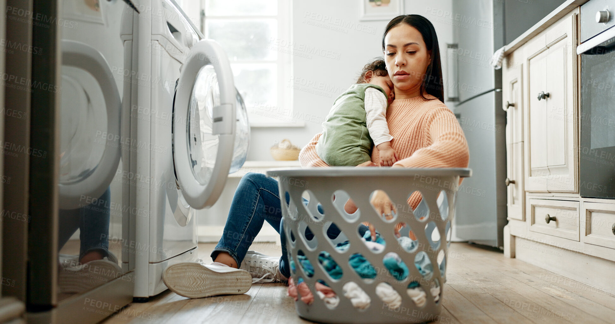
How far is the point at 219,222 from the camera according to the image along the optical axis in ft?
8.78

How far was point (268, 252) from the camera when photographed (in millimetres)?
2080

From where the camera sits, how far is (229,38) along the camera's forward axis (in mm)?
2908

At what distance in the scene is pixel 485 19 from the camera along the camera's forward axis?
2.16m

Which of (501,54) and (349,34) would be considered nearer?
(501,54)

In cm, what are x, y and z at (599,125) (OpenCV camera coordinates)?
(85, -11, 128)

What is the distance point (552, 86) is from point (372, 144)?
34.9 inches

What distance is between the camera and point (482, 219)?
2.20m

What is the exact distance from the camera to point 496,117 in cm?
209

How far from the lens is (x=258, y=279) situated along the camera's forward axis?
134 cm

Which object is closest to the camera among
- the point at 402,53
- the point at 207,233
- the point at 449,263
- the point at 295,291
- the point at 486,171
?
the point at 295,291

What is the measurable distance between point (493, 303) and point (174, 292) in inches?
32.1

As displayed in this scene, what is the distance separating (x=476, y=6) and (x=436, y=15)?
0.44m

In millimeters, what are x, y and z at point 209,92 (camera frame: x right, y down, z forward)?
(-295, -209, 1322)

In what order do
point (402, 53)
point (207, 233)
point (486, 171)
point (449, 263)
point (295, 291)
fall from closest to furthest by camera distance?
point (295, 291), point (402, 53), point (449, 263), point (486, 171), point (207, 233)

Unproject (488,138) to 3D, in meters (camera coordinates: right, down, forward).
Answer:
(0.89, -0.11, 2.16)

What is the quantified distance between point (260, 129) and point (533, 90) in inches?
61.9

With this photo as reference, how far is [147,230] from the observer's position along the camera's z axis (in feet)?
3.58

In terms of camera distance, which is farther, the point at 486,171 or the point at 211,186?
the point at 486,171

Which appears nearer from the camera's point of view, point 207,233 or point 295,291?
point 295,291

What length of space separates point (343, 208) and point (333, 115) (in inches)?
9.6

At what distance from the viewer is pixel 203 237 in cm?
262

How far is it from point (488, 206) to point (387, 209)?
4.88 ft
